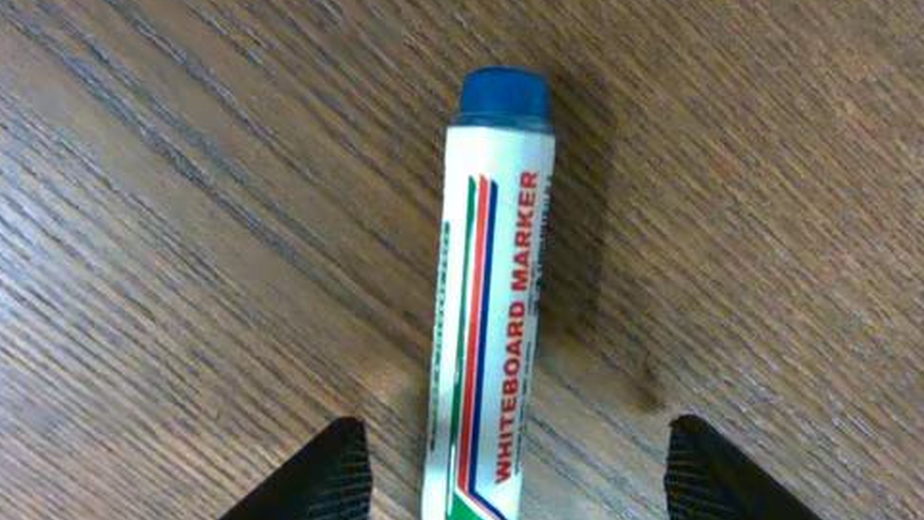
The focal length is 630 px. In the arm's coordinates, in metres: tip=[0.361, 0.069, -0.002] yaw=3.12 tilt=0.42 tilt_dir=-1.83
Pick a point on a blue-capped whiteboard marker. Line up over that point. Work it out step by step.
Blue-capped whiteboard marker: pixel (494, 304)
Spot straight below the gripper: (519, 448)
Offset right in the image ≈ -0.004 m
Offset up in the image ≈ 0.023 m
Image right, in the arm's axes = (cos(yaw), sin(yaw)) = (cos(3.12), sin(3.12)) = (-1.000, 0.022)
Image up, in the arm's axes = (-sin(yaw), cos(yaw)) = (-0.022, -1.000)
Move = offset right × image right + offset up × image up = -0.004 × (-1.000, 0.022) + 0.023 × (-0.022, -1.000) = (0.003, -0.023) m
Target = tip + move = (0.361, 0.069) + (0.003, -0.023) = (0.364, 0.046) m
Distance to move = √(0.003² + (-0.023)²) = 0.023 m
Already lined up (within 0.02 m)? 0.023 ≥ 0.02, so no
